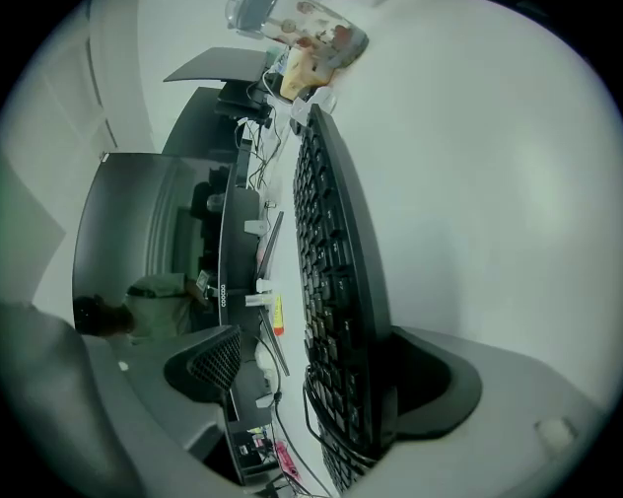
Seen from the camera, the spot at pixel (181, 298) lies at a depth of 0.220 meters.
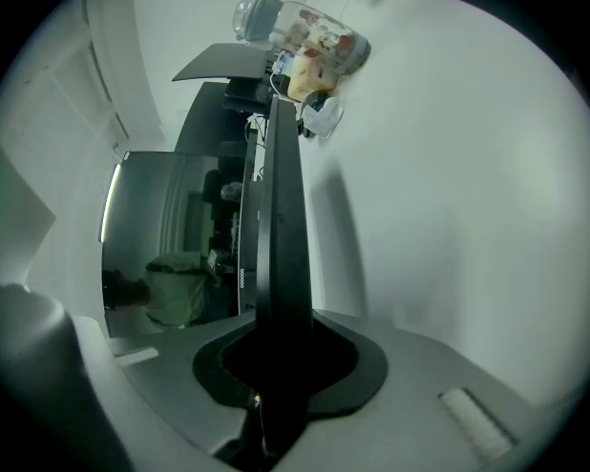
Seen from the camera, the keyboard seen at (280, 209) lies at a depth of 0.092 meters.
